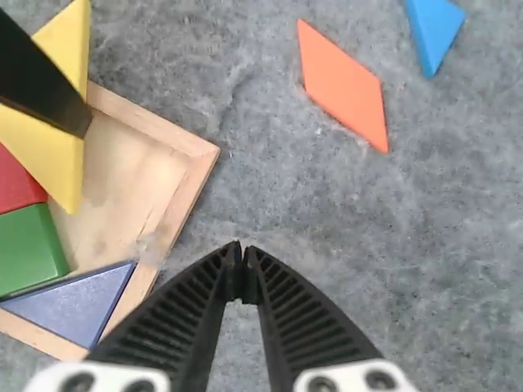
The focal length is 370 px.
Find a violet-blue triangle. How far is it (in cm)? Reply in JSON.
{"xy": [78, 301], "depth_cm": 17.6}
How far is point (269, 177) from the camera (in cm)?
18.4
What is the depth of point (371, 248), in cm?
18.5
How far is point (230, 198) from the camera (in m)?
0.18
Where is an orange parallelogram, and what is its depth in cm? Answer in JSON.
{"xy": [343, 81], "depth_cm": 17.7}
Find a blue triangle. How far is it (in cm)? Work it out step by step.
Pixel: (432, 28)
Edge pixels: (414, 40), (460, 27)
Size in pixels = sqrt((460 - 414)**2 + (40 - 27)**2) = 48 px
Real size ~ 2.4 cm
Distance = focal length * real size / size in pixels = 370 * 2.4 / 48 = 18.5 cm
